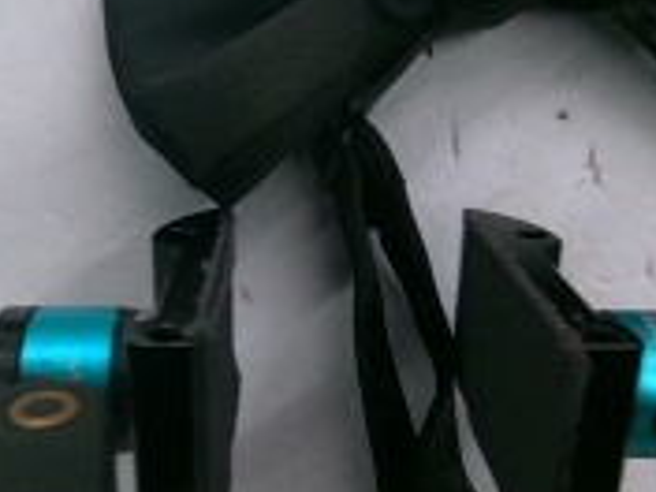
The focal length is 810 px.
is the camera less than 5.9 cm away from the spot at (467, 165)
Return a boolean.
false
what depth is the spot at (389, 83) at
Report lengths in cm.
It's 11.8 cm away.
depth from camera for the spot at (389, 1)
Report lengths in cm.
10.7 cm.
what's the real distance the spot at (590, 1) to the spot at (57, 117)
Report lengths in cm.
It comes to 8.2 cm.
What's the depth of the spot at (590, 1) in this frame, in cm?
Somewhere near 12.1 cm.
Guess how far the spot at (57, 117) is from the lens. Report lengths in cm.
It's about 12.2 cm away.
